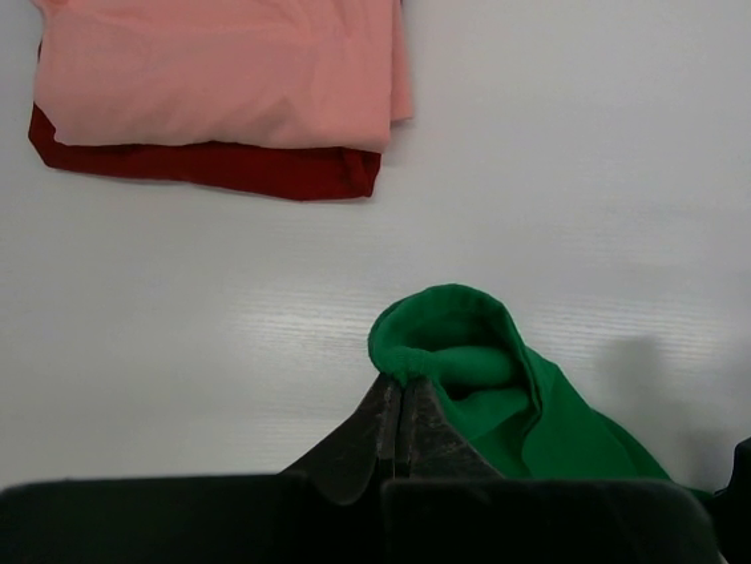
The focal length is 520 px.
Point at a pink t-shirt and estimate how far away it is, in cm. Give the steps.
Pixel: (273, 73)
Endpoints: (37, 75), (407, 75)
Span in the image = 407 − 37 = 370 px
Real span ≈ 24.1 cm
Distance = focal length × real span ÷ span in the image = 520 × 24.1 ÷ 370 = 33.9 cm
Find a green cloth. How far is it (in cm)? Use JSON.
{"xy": [480, 346], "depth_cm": 19.5}
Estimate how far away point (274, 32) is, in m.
0.35
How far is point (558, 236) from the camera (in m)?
0.40
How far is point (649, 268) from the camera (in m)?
0.40
